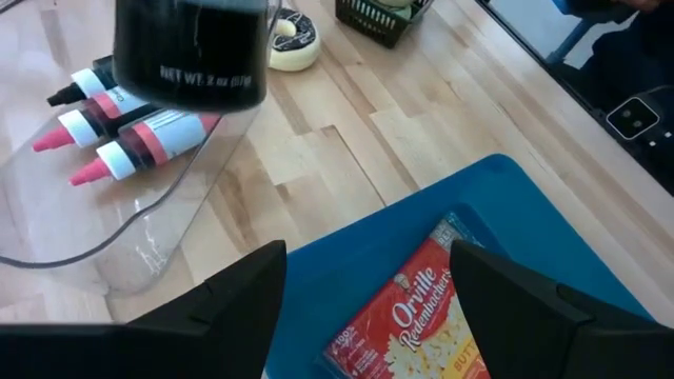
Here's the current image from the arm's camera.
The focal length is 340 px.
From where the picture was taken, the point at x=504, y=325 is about 0.078 m away.
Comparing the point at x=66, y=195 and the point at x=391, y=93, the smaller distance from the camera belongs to the point at x=66, y=195.
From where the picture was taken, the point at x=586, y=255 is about 0.266 m away.
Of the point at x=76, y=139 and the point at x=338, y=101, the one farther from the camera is the point at x=338, y=101.
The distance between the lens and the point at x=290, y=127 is 0.342 m.
